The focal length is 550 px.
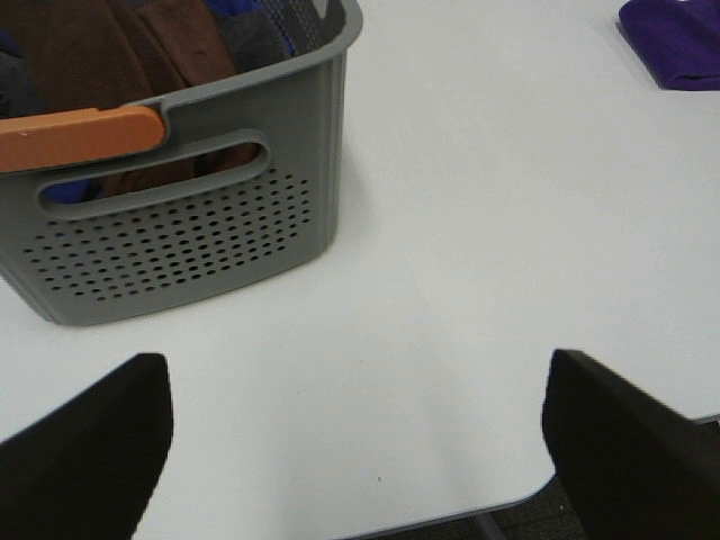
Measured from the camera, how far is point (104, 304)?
37.8cm

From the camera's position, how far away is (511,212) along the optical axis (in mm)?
480

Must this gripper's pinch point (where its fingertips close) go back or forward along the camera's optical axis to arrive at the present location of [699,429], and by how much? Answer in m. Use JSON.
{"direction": "back", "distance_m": 0.034}

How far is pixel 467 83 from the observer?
0.589m

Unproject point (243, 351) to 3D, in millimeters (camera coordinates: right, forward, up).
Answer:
(-81, 396, -76)

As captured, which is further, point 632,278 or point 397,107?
point 397,107

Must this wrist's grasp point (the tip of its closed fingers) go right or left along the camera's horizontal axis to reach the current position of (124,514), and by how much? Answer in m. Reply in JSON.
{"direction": "left", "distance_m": 0.041}

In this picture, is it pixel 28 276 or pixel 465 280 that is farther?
pixel 465 280

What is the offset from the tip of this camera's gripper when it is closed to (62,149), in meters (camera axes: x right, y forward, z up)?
(-0.135, 0.136, 0.076)

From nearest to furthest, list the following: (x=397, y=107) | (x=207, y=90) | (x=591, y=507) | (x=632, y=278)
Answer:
(x=591, y=507) < (x=207, y=90) < (x=632, y=278) < (x=397, y=107)

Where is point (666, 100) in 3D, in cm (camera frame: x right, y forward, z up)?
(31.6, 57.4, 14.8)

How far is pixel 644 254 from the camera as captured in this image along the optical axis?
45.2 centimetres

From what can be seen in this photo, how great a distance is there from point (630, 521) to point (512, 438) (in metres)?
0.289

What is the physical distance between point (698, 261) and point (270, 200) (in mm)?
343

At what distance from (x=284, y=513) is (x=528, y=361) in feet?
0.628

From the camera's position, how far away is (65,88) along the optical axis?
0.426m

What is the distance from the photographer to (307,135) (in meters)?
0.328

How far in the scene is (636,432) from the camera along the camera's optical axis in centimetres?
8.7

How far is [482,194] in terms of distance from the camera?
0.492 meters

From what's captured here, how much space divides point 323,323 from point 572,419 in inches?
12.23

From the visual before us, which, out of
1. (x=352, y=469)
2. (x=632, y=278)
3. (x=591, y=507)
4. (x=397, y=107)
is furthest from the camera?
(x=397, y=107)

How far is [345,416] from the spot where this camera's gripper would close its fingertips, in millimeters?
261

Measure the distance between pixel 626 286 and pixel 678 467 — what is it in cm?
39.3

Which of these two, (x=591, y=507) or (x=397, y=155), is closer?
(x=591, y=507)

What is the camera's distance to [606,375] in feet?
0.345

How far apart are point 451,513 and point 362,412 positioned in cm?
8.0

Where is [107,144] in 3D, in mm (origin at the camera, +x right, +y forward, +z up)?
(-117, 262, 47)
